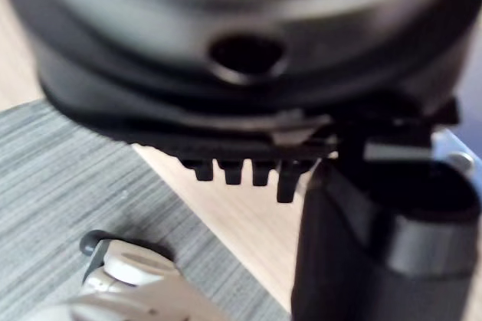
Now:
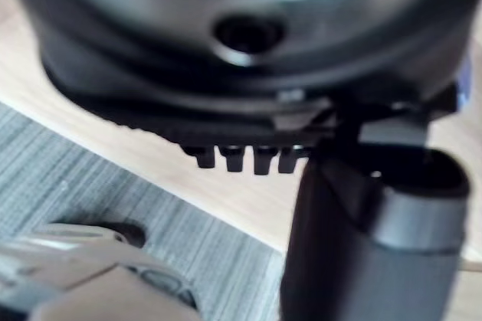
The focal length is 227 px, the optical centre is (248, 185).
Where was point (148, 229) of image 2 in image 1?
[177, 255]
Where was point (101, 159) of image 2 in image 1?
[160, 180]
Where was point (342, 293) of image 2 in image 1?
on the gripper
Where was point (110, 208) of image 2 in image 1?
[152, 225]
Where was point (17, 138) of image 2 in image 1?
[104, 147]
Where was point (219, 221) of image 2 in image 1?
[242, 269]
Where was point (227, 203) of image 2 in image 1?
[257, 253]
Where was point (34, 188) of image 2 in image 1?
[101, 190]
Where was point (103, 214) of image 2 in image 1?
[145, 228]
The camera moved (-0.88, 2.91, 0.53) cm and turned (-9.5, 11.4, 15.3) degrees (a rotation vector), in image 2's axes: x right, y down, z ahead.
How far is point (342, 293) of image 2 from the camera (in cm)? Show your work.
Match in image 1: it moves with the camera, so can't triangulate
Estimated depth ≈ 3.7 cm
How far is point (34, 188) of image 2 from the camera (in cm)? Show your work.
Match in image 1: (101, 190)
Lens distortion: small
Without the rotation = (101, 190) rotated by (9.5, -11.4, -15.3) degrees = (31, 202)
Disparity in y = 202 - 188 = 14 px
Pixels from centre = 202 - 185 = 17 px
Depth = (focal length · move down - pixels from centre · move ahead) / disparity = (227 · 2.91 - 17 · 0.53) / 14 = (660.57 - 9.01) / 14 = 651.56 / 14 = 46.5 cm
